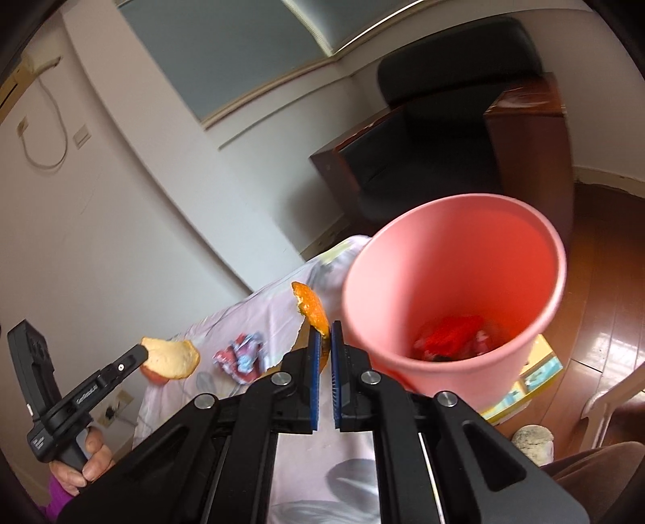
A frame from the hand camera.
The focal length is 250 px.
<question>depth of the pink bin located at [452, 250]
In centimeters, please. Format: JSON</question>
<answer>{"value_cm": 29.5}</answer>
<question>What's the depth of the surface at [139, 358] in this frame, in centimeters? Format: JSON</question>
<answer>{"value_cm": 18.7}</answer>
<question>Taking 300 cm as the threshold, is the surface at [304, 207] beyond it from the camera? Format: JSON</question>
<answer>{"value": false}</answer>
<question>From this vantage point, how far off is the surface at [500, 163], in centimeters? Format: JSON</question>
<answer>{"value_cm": 38.9}</answer>
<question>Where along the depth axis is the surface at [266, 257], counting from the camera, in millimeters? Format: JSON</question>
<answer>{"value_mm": 1092}</answer>
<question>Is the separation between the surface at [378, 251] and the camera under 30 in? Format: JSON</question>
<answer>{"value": true}</answer>
